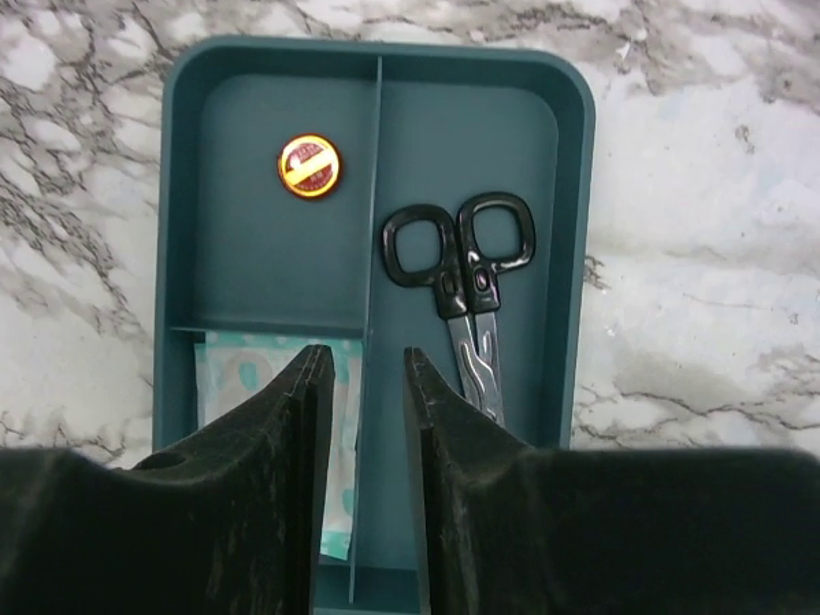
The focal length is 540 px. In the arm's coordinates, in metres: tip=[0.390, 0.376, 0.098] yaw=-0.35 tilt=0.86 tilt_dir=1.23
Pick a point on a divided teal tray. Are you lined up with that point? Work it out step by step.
Divided teal tray: at (438, 125)
Going straight down, the gripper lands at: (376, 336)
Gap right in the image ≈ 0.027 m
Gap up in the image ≈ 0.086 m
Image right, in the arm's axes = (cos(yaw), sin(yaw)) = (cos(-0.35), sin(-0.35)) = (0.939, -0.343)
Image up, in the arm's axes = (-sin(yaw), cos(yaw)) = (0.343, 0.939)
Move = gap right * image right + gap up * image up = 0.027 * (0.939, -0.343) + 0.086 * (0.343, 0.939) = (0.055, 0.071) m
Target = tip + move = (0.390, 0.376) + (0.055, 0.071) = (0.445, 0.447) m
Length of the move = sqrt(0.055^2 + 0.071^2) = 0.090 m
Lined up (within 0.02 m)? 0.090 >= 0.02, so no
